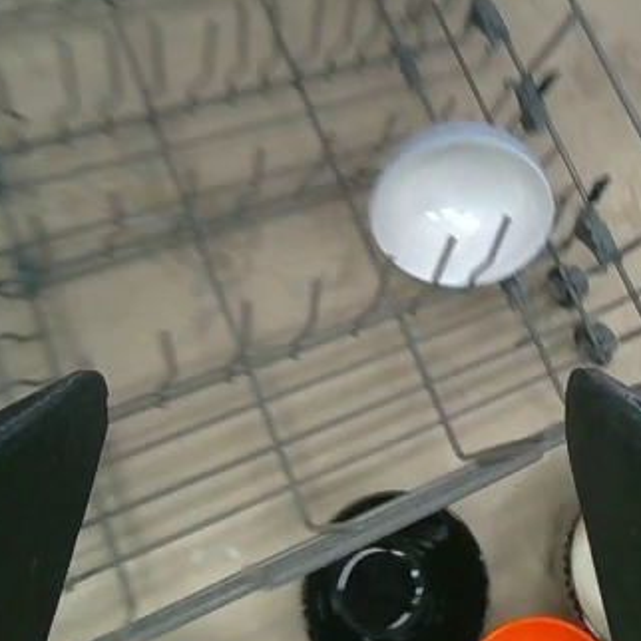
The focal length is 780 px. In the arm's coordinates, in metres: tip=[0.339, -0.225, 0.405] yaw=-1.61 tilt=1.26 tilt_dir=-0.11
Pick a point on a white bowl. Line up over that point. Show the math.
White bowl: at (462, 178)
Spot straight below the gripper: (227, 535)
Error right in the image ≈ 0.128 m
Error up in the image ≈ 0.211 m
Image right, in the arm's axes = (cos(yaw), sin(yaw)) = (cos(-1.61), sin(-1.61)) = (-0.039, -0.999)
Image up, in the arm's axes = (-sin(yaw), cos(yaw)) = (0.999, -0.039)
Move = error right * image right + error up * image up = 0.128 * (-0.039, -0.999) + 0.211 * (0.999, -0.039) = (0.206, -0.136) m
Target = tip + move = (0.339, -0.225) + (0.206, -0.136) = (0.545, -0.361) m
Length of the move = sqrt(0.206^2 + (-0.136)^2) = 0.247 m
Lined up before moving (within 0.02 m)? 0.247 >= 0.02, so no
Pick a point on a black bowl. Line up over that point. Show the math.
Black bowl: at (393, 612)
Spot straight below the gripper: (227, 535)
Error right in the image ≈ 0.106 m
Error up in the image ≈ -0.045 m
Image right, in the arm's axes = (cos(yaw), sin(yaw)) = (cos(-1.61), sin(-1.61)) = (-0.039, -0.999)
Image up, in the arm's axes = (-sin(yaw), cos(yaw)) = (0.999, -0.039)
Move = error right * image right + error up * image up = 0.106 * (-0.039, -0.999) + (-0.045) * (0.999, -0.039) = (-0.049, -0.104) m
Target = tip + move = (0.339, -0.225) + (-0.049, -0.104) = (0.290, -0.329) m
Length of the move = sqrt((-0.049)^2 + (-0.104)^2) = 0.115 m
Lined up before moving (within 0.02 m)? 0.115 >= 0.02, so no
